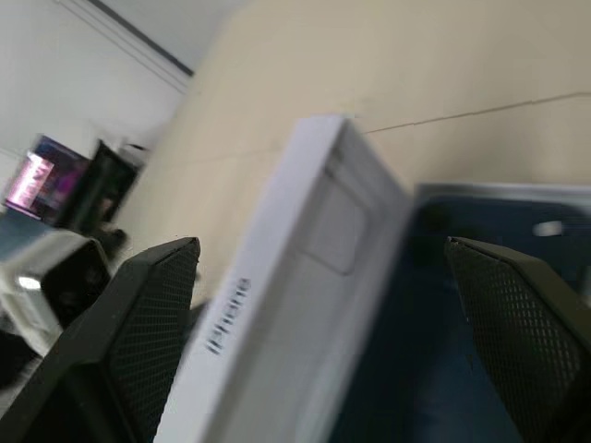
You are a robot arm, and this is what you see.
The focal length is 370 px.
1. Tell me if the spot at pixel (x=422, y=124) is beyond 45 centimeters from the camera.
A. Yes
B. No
B
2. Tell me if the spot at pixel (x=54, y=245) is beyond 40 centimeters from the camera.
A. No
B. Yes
A
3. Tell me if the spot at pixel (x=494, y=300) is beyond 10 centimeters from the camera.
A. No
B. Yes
A
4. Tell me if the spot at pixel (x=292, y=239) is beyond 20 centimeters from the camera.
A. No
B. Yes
A
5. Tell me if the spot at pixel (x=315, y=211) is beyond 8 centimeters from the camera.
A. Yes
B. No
A
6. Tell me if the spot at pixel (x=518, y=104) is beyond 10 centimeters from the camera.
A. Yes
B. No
A
